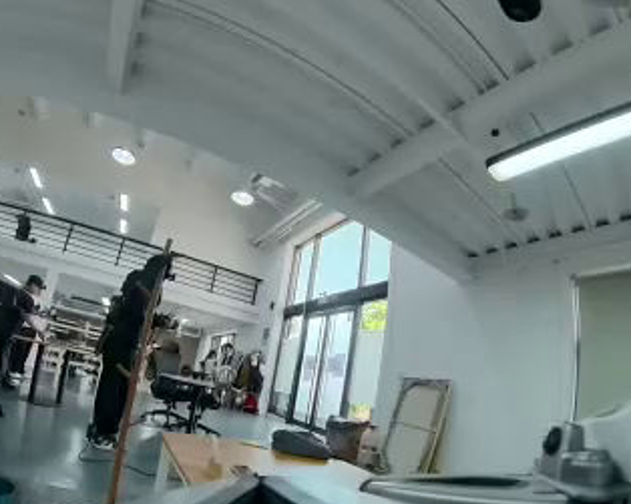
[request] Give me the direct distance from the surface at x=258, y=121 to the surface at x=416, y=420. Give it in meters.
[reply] 3.43 m
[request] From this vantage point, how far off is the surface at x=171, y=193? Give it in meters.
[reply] 6.59 m
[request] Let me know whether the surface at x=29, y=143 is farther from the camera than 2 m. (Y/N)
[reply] Y
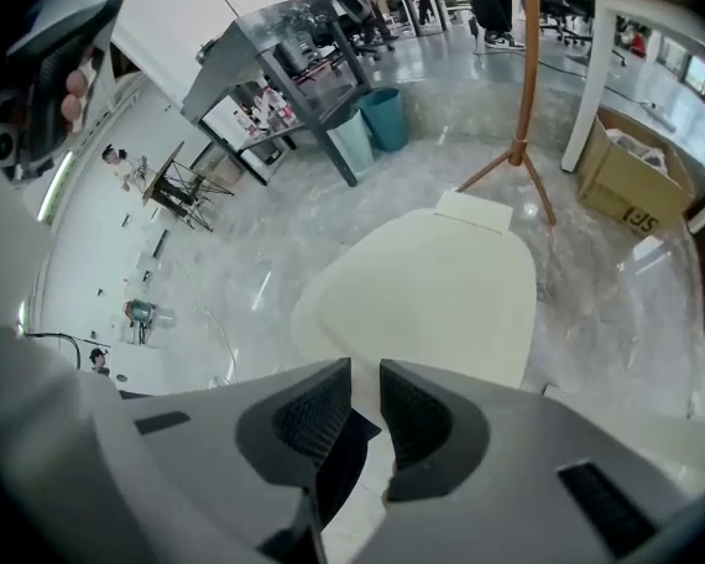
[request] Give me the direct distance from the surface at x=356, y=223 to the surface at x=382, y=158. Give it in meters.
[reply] 0.44 m
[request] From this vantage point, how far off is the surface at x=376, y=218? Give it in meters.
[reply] 0.79 m
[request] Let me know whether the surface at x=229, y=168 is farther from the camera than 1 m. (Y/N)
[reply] Y
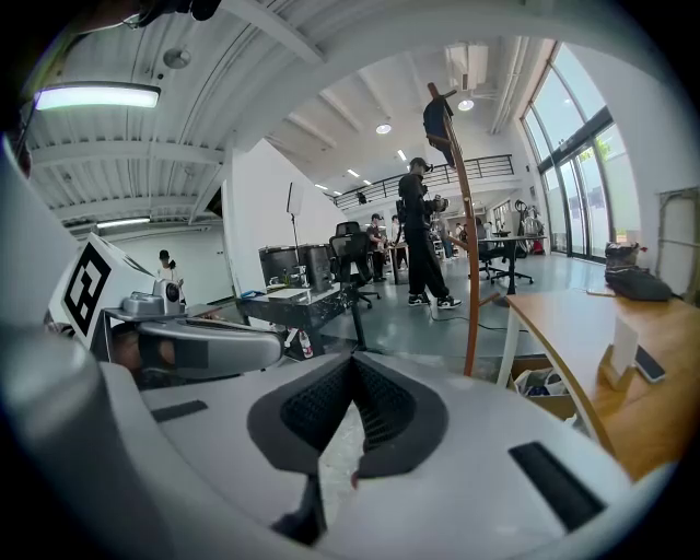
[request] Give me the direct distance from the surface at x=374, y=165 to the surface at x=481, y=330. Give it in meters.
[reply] 6.72 m
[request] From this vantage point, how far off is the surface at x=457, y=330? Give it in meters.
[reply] 1.23 m
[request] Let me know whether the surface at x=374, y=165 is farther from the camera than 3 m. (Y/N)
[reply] Y
